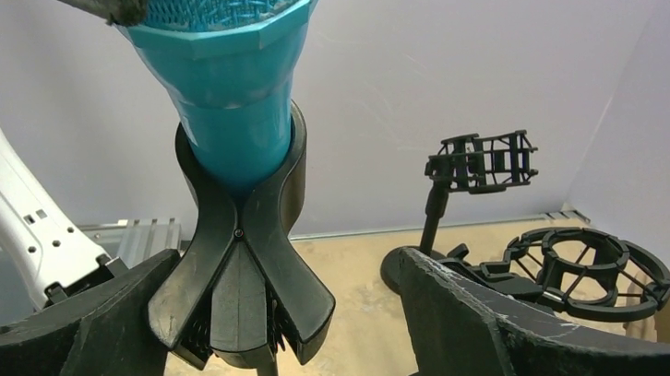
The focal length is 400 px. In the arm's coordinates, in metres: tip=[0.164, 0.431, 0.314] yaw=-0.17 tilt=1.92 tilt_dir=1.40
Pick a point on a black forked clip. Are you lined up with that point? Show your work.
Black forked clip: at (241, 259)
Spot straight below the gripper: (288, 279)
Offset right in the picture ≈ -0.015 m
Offset up in the picture ≈ -0.021 m (measured in the arm's xy plane; from this camera angle, the point appears above the landing spot)
Picture right, in the arm's axes = (cos(yaw), sin(yaw)) = (cos(-0.17), sin(-0.17)) = (0.986, -0.169)
Picture up, in the arm's axes = (-sin(yaw), cos(yaw)) = (0.169, 0.986)
Move = offset right × picture right + offset up × picture up = -0.015 × (0.986, -0.169) + (-0.021) × (0.169, 0.986) = (-0.018, -0.018) m
Target = tip + move = (0.164, 0.431) + (-0.018, -0.018) = (0.146, 0.413) m
Length of the move = √((-0.018)² + (-0.018)²) = 0.025 m
Lined up (within 0.02 m)? 0.025 ≥ 0.02, so no
